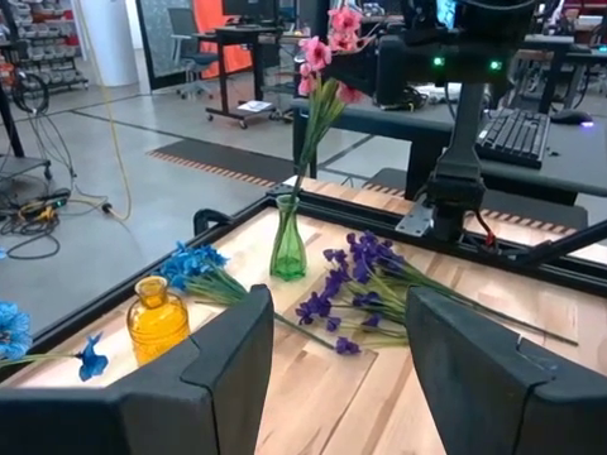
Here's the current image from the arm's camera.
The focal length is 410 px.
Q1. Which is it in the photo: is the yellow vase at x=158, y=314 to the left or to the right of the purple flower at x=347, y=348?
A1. left

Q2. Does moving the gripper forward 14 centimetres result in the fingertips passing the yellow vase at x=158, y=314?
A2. Nope

